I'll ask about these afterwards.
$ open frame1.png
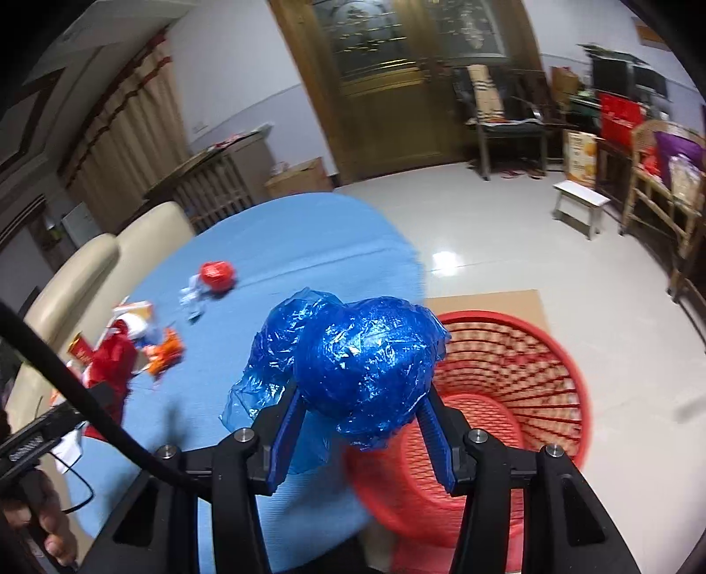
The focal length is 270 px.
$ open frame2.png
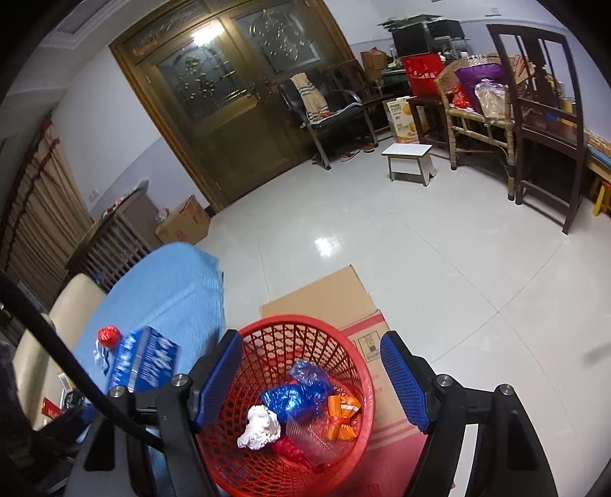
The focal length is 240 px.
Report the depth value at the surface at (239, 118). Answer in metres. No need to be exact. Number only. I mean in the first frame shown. 2.0
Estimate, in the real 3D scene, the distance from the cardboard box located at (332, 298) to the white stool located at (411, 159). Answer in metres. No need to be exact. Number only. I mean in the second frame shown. 1.2
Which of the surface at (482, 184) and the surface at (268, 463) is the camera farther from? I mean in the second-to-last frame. surface at (482, 184)
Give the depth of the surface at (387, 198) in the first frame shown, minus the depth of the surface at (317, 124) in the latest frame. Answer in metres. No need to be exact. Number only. 0.3
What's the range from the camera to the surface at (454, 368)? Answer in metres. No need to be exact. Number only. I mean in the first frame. 0.3
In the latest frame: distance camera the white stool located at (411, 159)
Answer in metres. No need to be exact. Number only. 1.2
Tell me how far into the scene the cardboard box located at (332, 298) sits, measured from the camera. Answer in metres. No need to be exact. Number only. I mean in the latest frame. 0.5
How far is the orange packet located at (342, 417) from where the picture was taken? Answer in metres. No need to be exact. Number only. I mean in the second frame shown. 0.3
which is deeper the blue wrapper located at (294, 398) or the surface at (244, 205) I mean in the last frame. surface at (244, 205)
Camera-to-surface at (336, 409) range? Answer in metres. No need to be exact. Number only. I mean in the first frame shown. 0.1
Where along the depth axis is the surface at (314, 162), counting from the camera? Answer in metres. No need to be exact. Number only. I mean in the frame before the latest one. 2.1
